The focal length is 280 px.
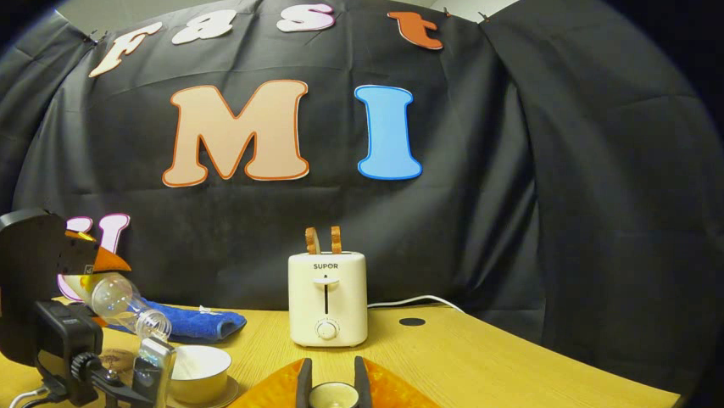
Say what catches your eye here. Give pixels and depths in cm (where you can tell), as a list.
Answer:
- teacup lid [334,397]
- table [515,389]: 21.5 cm

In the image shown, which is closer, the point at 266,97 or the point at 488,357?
the point at 488,357

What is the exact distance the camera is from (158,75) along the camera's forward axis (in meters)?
0.615

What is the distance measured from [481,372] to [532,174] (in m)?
0.711

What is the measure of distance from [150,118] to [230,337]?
0.738 metres

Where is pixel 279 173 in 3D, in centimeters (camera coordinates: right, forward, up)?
(-20.8, 66.7, 9.2)

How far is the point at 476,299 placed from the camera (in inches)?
28.16

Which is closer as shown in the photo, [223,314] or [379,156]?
[223,314]

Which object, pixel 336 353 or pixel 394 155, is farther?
pixel 394 155

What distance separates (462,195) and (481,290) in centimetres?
32.1

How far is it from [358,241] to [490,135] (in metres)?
0.559

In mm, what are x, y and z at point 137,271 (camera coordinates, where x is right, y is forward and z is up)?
(-667, 584, -202)

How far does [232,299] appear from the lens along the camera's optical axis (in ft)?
2.100

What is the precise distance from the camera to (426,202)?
2.364ft

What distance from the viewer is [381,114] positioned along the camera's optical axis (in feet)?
2.422

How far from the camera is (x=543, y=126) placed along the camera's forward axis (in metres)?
0.688

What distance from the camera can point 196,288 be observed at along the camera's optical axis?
624 mm

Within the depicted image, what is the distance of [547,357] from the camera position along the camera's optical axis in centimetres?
28.4
